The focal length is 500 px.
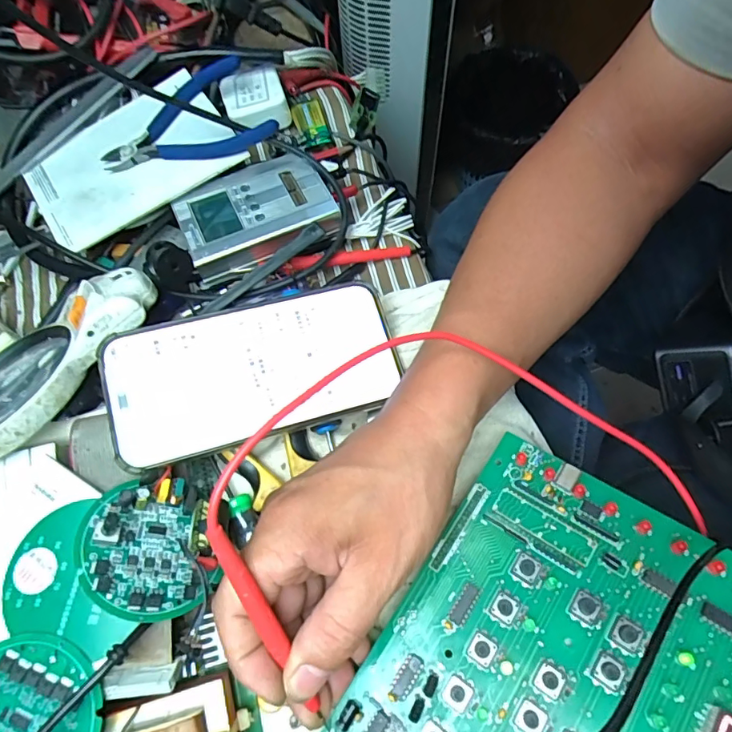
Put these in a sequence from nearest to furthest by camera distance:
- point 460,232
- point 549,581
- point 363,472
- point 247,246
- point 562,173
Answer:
point 363,472
point 549,581
point 562,173
point 247,246
point 460,232

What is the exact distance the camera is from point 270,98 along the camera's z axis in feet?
1.23

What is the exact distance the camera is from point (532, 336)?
0.905 feet

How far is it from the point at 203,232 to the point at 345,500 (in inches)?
8.26

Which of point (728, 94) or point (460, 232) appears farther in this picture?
point (460, 232)

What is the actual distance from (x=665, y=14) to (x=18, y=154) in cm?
40.7

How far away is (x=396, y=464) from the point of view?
0.22 meters

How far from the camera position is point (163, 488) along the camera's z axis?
0.868 ft

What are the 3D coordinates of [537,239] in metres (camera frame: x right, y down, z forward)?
(0.096, -0.071, 0.279)

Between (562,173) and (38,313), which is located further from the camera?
(38,313)

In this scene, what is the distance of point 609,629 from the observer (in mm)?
229

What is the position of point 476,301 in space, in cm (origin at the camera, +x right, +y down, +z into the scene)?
(5.9, -3.4, 26.8)

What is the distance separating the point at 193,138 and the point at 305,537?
0.28 metres

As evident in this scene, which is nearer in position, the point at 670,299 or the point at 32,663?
the point at 32,663

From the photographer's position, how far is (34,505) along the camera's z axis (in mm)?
256

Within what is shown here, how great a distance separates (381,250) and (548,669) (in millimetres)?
266

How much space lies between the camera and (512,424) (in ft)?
1.03

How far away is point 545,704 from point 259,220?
0.31 meters

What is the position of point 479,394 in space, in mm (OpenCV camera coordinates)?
(56, 14, 248)

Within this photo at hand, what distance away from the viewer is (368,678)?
0.24m

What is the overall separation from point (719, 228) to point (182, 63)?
1.434 ft

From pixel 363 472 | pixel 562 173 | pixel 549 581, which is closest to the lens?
pixel 363 472

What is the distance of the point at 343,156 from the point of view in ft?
1.29
